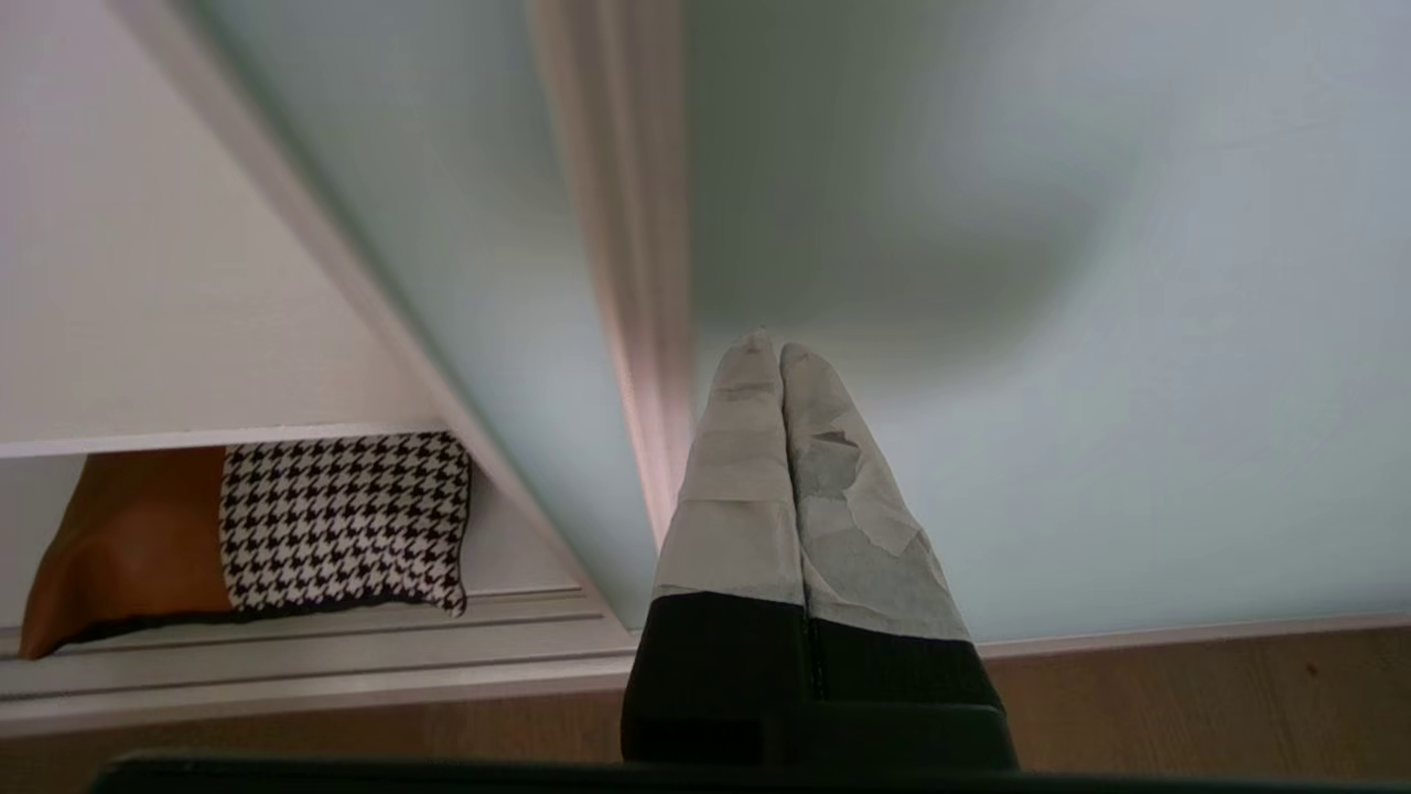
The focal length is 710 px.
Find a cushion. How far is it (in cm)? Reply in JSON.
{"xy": [275, 529], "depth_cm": 68.7}
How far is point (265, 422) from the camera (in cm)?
37.4
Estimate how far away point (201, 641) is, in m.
0.755
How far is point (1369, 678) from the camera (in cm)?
89.1
